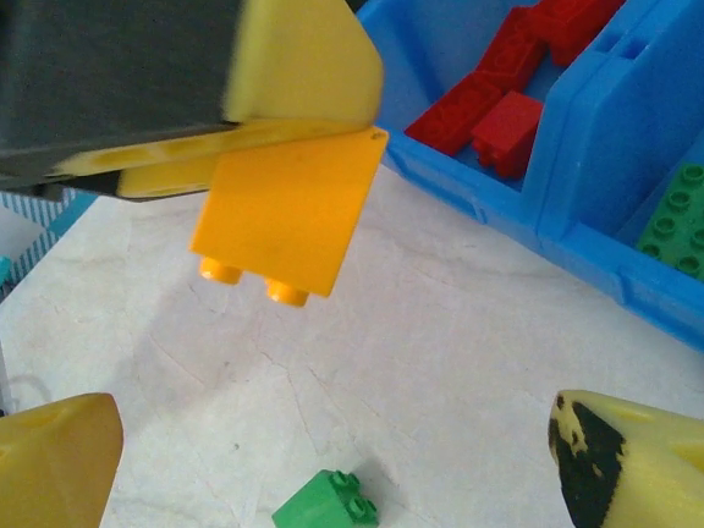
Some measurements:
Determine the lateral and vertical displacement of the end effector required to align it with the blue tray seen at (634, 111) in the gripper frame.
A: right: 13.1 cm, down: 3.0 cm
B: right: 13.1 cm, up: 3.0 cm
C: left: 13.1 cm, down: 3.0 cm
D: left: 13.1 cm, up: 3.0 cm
B: right: 13.1 cm, up: 3.0 cm
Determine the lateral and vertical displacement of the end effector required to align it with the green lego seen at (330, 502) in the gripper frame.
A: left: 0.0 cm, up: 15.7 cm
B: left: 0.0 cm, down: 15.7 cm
B: left: 0.0 cm, down: 15.7 cm
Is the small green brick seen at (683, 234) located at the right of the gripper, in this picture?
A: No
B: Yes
B: Yes
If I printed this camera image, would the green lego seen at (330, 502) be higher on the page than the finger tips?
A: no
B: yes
A: no
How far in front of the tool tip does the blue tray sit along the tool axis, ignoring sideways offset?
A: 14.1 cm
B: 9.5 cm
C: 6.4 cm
A: 14.1 cm
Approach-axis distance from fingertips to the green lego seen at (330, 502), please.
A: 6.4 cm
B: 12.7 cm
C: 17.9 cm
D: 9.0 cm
D: 9.0 cm
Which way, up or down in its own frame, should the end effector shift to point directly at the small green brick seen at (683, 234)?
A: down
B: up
A: down
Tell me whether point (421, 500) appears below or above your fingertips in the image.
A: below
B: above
A: below
